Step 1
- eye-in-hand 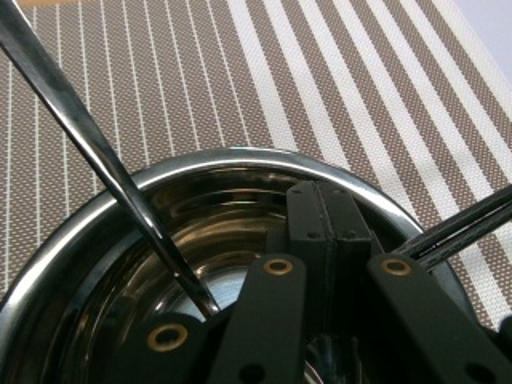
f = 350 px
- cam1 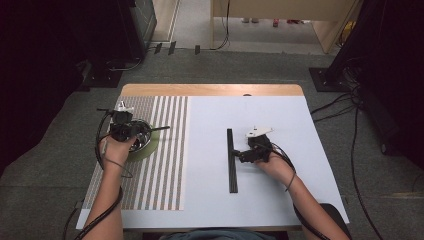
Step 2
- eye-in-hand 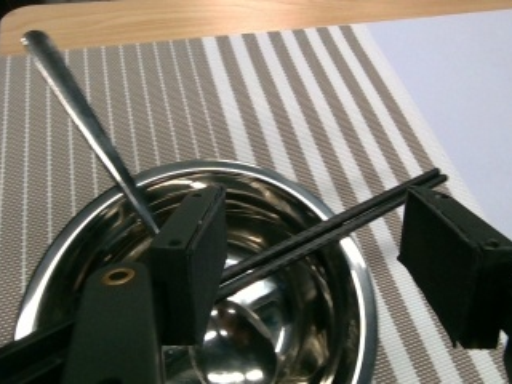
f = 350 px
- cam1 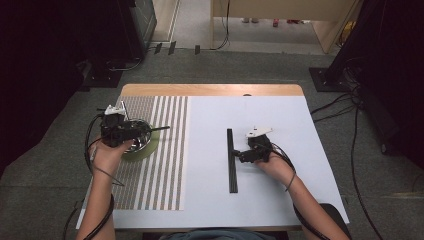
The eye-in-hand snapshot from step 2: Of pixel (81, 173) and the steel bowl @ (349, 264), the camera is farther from pixel (81, 173).
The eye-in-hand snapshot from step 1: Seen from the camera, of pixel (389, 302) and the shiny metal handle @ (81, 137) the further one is the shiny metal handle @ (81, 137).
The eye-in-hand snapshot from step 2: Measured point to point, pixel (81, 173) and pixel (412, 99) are 248 mm apart.
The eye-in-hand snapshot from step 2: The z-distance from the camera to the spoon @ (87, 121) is 153 mm.
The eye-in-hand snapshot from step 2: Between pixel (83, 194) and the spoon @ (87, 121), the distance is 78 mm.
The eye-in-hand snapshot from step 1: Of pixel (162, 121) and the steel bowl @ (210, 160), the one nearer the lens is the steel bowl @ (210, 160).
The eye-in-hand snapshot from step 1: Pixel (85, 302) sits 115 mm from the camera.
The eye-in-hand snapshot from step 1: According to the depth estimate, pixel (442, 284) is 86 mm from the camera.
